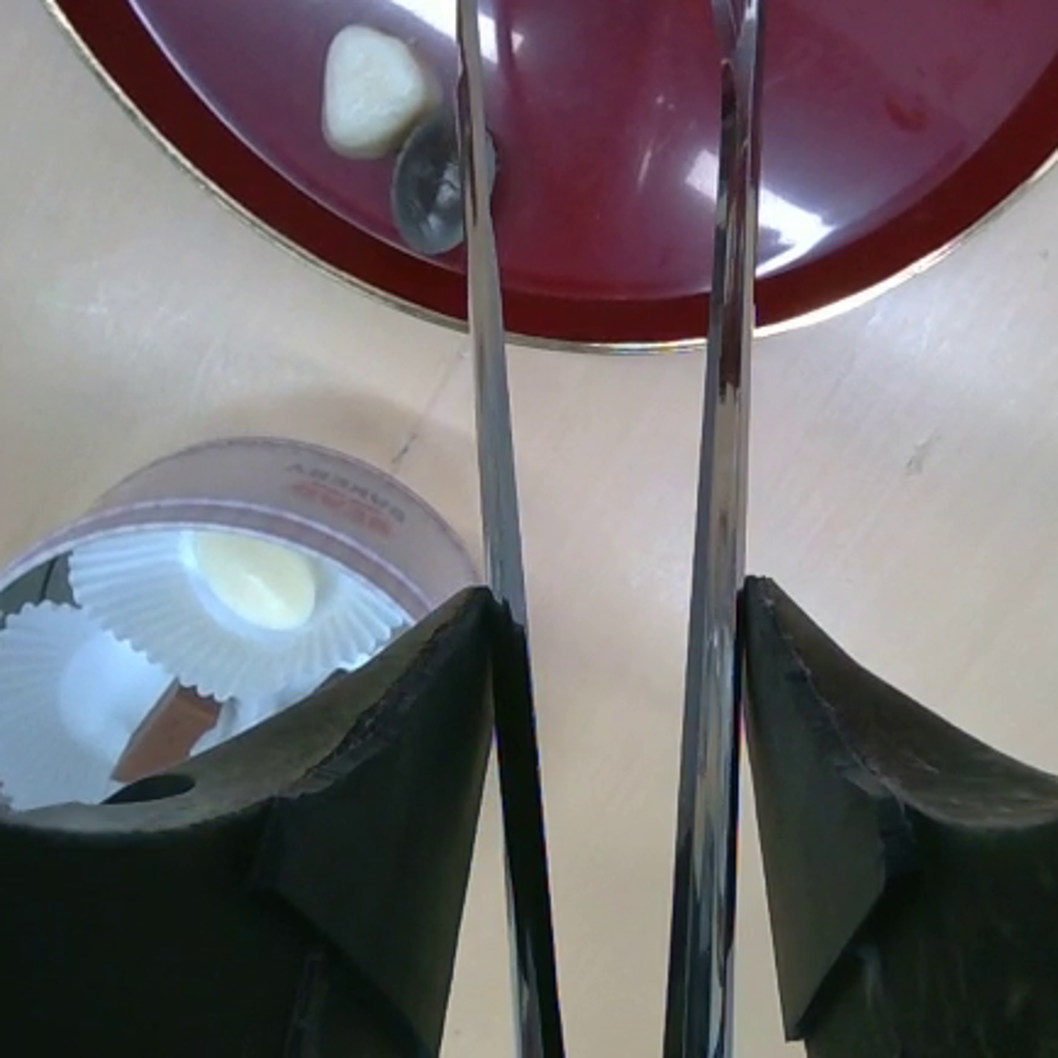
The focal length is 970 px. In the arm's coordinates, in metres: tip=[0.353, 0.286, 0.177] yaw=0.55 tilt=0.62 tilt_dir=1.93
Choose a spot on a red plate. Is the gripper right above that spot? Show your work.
Red plate: pixel (949, 23)
Where the gripper would land: (573, 420)
Offset right in the picture ≈ 0.106 m
Offset up in the picture ≈ 0.110 m
Picture right, in the arm's axes = (cos(yaw), sin(yaw)) = (cos(0.55), sin(0.55)) = (0.853, 0.523)
Picture up, in the arm's axes = (-sin(yaw), cos(yaw)) = (-0.523, 0.853)
Move = offset right × picture right + offset up × picture up = 0.106 × (0.853, 0.523) + 0.110 × (-0.523, 0.853) = (0.033, 0.149) m
Target = tip + move = (0.353, 0.286) + (0.033, 0.149) = (0.386, 0.435) m
Distance to move = √(0.033² + 0.149²) = 0.153 m
Lined up (within 0.02 m)? 0.153 ≥ 0.02, so no
